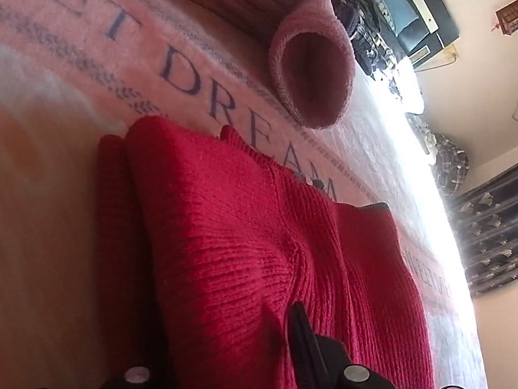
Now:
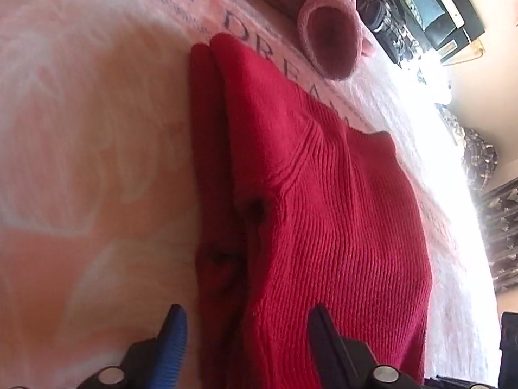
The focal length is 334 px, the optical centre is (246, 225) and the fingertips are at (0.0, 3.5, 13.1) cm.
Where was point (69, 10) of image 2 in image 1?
out of view
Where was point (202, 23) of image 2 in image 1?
[125, 79]
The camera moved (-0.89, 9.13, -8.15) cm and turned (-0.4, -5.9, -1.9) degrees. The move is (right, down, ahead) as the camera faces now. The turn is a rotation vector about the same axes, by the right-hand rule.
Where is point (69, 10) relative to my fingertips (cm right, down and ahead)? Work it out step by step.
Same point in image 1: out of view, so can't triangulate
Estimated depth ≈ 15.3 cm
Right of the camera ≈ -11.0 cm
Down from the camera ≈ -13.3 cm
From the fingertips = (right, down, depth) − fingertips = (-11.0, -13.3, 15.3) − (0.0, 3.5, 13.1) = (-11.0, -16.8, 2.2) cm
Is that point where the fingertips would close? no
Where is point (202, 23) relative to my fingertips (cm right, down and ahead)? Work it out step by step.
Same point in image 1: (125, 79)
Lens distortion: too large to triangulate
Estimated depth ≈ 24.8 cm
Right of the camera ≈ -3.8 cm
Down from the camera ≈ -17.4 cm
From the fingertips = (right, down, depth) − fingertips = (-3.8, -17.4, 24.8) − (0.0, 3.5, 13.1) = (-3.8, -20.9, 11.7) cm
Is that point where the fingertips would close? no
